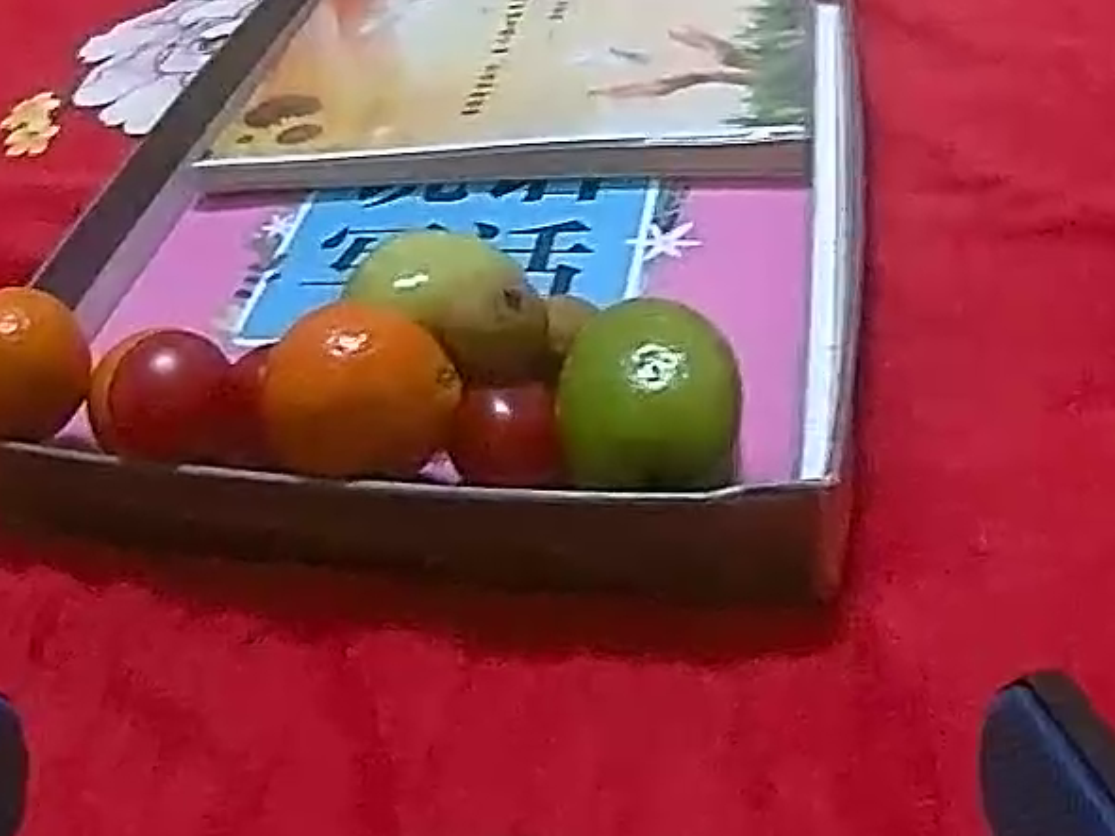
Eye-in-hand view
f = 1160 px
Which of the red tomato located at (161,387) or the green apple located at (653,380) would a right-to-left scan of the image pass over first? The green apple
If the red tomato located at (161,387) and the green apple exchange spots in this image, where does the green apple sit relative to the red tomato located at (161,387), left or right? Left
